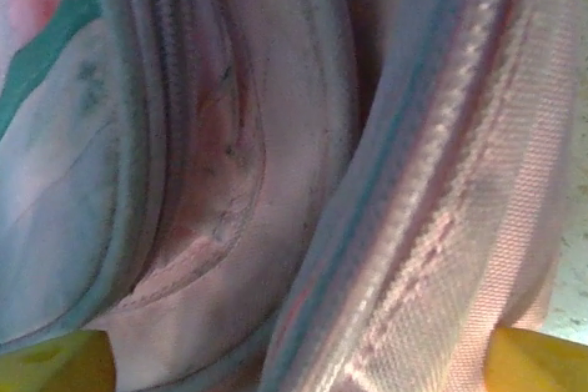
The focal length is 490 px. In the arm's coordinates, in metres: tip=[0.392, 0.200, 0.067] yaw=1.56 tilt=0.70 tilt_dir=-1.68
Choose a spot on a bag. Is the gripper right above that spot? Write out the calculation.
Bag: at (389, 281)
Spot straight below the gripper: (298, 354)
Offset right in the image ≈ 0.016 m
Offset up in the image ≈ 0.023 m
Image right, in the arm's axes = (cos(yaw), sin(yaw)) = (cos(1.56), sin(1.56)) = (0.011, 1.000)
Image up, in the arm's axes = (-sin(yaw), cos(yaw)) = (-1.000, 0.011)
Move = offset right × image right + offset up × image up = 0.016 × (0.011, 1.000) + 0.023 × (-1.000, 0.011) = (-0.023, 0.016) m
Target = tip + move = (0.392, 0.200) + (-0.023, 0.016) = (0.369, 0.216) m
Distance to move = √((-0.023)² + 0.016²) = 0.028 m
Lined up (within 0.02 m)? 0.028 ≥ 0.02, so no
